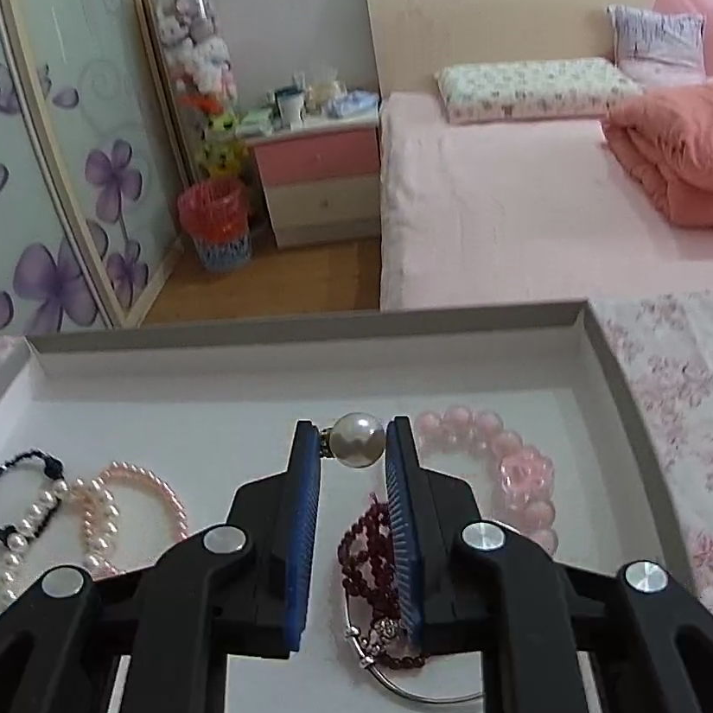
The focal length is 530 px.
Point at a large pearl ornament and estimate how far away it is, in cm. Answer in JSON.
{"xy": [359, 439], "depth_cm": 12.7}
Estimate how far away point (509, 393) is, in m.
0.239
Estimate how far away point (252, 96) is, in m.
2.042
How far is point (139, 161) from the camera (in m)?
1.825
